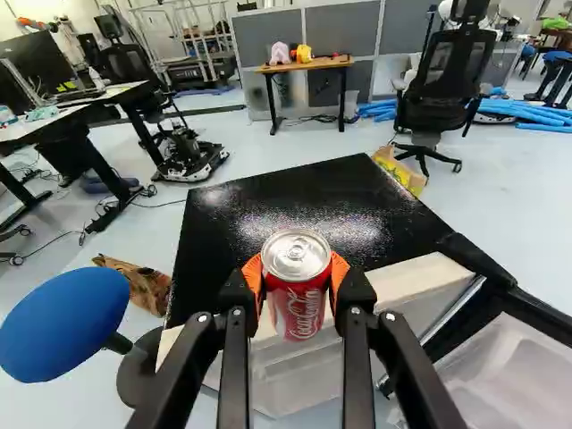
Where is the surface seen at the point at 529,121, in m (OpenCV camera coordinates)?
(2.732, -1.177, 2.382)

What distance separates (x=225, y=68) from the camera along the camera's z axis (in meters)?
4.643

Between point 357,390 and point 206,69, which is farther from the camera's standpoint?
point 206,69

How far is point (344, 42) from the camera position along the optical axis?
98.85 inches

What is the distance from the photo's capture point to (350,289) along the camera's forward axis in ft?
0.465

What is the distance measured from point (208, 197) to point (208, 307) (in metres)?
0.272

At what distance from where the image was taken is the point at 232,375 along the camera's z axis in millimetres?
93

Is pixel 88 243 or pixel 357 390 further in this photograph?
pixel 88 243

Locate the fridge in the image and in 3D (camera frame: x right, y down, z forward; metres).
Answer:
[296,209], at (0.003, -0.028, 0.432)

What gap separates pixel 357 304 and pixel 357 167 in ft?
1.478

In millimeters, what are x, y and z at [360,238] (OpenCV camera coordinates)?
(113, 26, 364)

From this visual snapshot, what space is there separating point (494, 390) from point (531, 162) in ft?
8.312

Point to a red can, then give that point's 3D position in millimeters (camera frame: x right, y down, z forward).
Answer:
(298, 312), at (3, 75, 180)

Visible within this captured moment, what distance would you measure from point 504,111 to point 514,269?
2.327 metres

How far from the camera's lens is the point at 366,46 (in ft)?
8.305

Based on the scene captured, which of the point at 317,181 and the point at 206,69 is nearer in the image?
the point at 317,181

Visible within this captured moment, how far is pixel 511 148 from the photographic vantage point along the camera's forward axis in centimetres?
205.7

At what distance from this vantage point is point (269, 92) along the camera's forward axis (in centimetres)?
255.8

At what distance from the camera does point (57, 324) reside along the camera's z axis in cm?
50.8
